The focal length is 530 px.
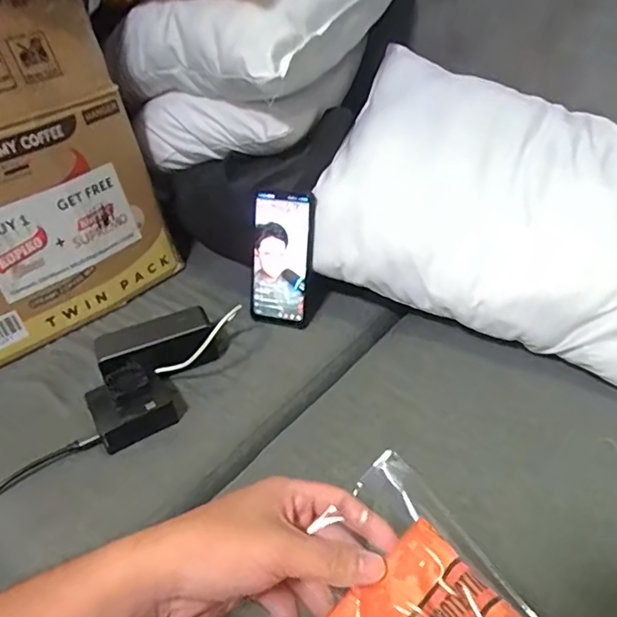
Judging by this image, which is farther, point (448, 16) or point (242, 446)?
point (448, 16)

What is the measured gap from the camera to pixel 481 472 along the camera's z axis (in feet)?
1.58

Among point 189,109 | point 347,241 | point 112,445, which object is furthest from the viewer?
point 189,109

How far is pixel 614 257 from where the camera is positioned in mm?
508

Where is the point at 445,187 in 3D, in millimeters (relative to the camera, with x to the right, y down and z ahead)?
(149, -131, 579)

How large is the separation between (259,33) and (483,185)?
0.919 feet

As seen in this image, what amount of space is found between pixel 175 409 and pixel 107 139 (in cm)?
36.1

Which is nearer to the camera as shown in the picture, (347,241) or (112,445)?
(112,445)

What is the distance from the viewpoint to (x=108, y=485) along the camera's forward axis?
535 mm

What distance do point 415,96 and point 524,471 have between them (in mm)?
446

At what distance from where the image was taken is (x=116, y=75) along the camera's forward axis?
0.75 metres

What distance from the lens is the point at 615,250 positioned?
50.9cm

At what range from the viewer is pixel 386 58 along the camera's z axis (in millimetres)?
726

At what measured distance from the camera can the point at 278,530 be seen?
30.7cm

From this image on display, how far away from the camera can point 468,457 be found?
49.3 cm

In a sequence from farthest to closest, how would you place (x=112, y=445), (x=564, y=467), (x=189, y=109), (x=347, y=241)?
(x=189, y=109) → (x=347, y=241) → (x=112, y=445) → (x=564, y=467)

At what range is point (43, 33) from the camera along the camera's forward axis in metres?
0.60

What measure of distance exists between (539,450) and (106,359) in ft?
1.48

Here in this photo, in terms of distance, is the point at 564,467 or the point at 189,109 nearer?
the point at 564,467

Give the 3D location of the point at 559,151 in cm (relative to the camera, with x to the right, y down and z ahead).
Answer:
(26.1, -16.4, 55.7)

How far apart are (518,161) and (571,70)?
0.18 metres

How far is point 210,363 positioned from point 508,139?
423 millimetres

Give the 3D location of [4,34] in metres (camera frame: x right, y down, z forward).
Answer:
(-0.319, -0.288, 0.562)
